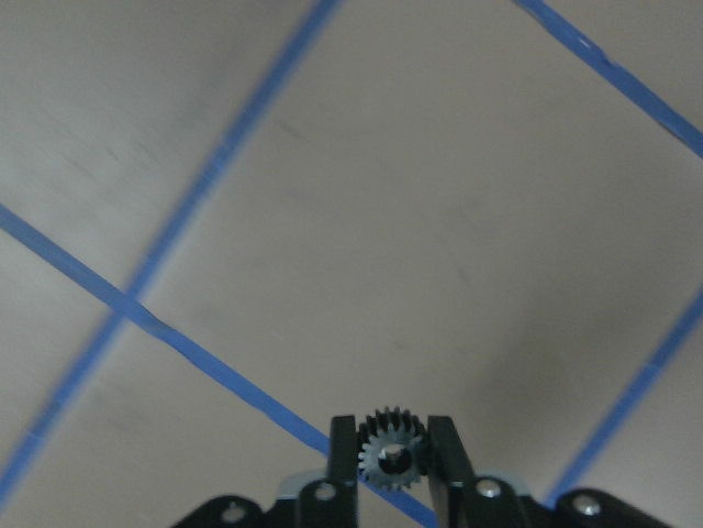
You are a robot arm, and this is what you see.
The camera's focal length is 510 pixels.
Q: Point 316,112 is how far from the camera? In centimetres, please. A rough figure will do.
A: Around 25 cm
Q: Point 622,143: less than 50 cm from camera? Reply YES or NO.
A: YES
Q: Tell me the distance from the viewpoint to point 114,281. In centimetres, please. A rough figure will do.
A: Around 26 cm
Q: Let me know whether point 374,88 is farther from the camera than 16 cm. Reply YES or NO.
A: YES
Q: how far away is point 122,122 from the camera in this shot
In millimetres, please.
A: Around 253 mm
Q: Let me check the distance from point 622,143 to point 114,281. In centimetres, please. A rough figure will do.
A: Around 27 cm
